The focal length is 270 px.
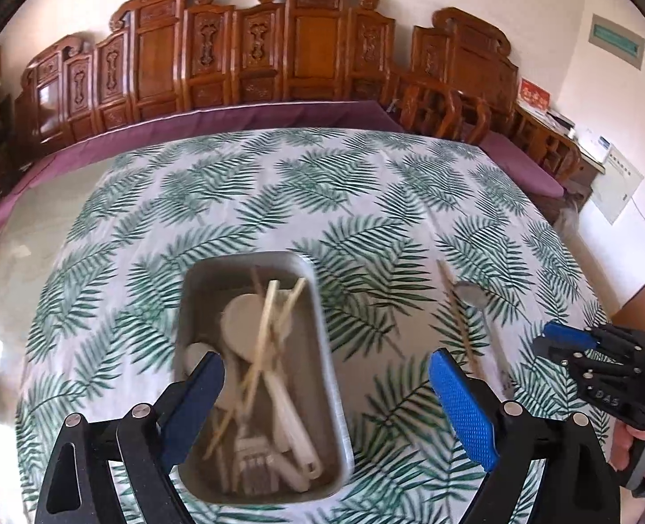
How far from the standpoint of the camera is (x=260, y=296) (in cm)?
24.8

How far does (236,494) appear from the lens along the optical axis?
152 mm

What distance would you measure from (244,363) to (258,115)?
3.066 ft

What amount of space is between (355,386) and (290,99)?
3.860 ft

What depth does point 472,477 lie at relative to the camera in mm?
168

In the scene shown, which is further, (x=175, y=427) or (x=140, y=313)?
(x=140, y=313)

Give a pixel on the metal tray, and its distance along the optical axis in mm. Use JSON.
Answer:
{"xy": [304, 361], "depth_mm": 240}

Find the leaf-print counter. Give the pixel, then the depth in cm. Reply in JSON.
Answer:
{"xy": [283, 188], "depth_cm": 41.0}

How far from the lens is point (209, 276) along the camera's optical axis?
24.7 cm

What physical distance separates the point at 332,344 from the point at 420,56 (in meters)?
1.364

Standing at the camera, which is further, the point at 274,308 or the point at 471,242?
the point at 471,242

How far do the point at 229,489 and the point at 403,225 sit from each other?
0.376 meters

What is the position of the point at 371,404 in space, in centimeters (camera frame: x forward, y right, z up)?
(21.9, 4.4, -12.7)

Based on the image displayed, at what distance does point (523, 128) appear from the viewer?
3.553 feet

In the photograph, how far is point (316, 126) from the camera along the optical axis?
2.788 ft

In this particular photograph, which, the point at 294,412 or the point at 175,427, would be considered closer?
the point at 175,427

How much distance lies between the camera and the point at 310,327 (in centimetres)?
26.2

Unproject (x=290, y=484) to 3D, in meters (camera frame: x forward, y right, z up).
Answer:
(0.162, -0.027, -0.174)

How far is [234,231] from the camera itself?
342 mm
